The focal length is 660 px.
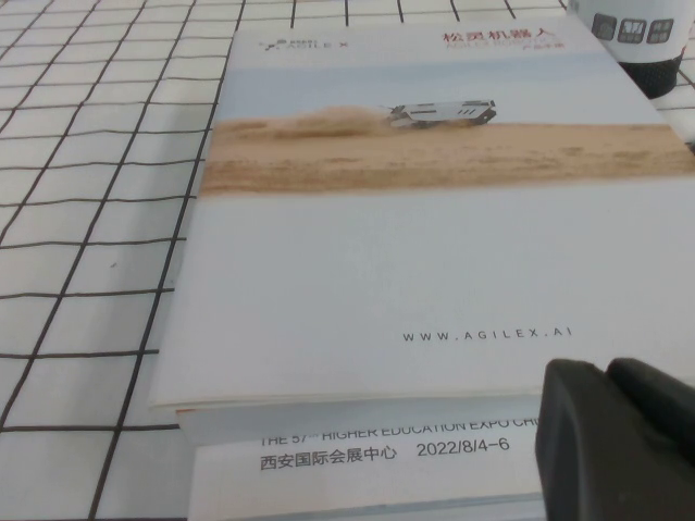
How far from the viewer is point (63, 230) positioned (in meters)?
0.37

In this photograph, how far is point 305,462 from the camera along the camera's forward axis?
0.684ft

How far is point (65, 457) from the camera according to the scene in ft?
0.83

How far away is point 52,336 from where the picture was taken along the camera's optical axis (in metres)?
0.30

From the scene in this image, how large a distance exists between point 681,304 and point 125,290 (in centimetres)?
24.4

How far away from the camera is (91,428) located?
26.4 centimetres

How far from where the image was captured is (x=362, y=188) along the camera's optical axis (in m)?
0.28

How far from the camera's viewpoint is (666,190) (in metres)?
0.27

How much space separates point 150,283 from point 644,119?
24.9 cm

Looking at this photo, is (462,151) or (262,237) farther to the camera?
(462,151)

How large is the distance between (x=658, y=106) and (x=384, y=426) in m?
0.34

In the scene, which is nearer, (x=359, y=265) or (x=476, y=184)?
(x=359, y=265)

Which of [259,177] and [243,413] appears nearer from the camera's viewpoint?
[243,413]

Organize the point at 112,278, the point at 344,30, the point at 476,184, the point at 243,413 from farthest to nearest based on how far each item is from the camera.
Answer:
the point at 344,30 > the point at 112,278 > the point at 476,184 > the point at 243,413

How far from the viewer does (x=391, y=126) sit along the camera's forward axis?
0.32 meters

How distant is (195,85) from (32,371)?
277 millimetres

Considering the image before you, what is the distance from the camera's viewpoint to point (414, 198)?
270 millimetres

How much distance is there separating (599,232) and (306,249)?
0.363 ft

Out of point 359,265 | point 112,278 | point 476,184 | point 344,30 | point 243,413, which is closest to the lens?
point 243,413

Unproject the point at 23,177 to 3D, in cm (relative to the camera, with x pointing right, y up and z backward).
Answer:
(-20.0, 5.1, -40.9)

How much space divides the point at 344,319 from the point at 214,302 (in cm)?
4.6

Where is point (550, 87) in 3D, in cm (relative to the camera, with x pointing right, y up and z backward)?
(10.3, 8.8, -34.0)

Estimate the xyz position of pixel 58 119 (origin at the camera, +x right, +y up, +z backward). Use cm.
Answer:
(-20.3, 9.9, -46.5)
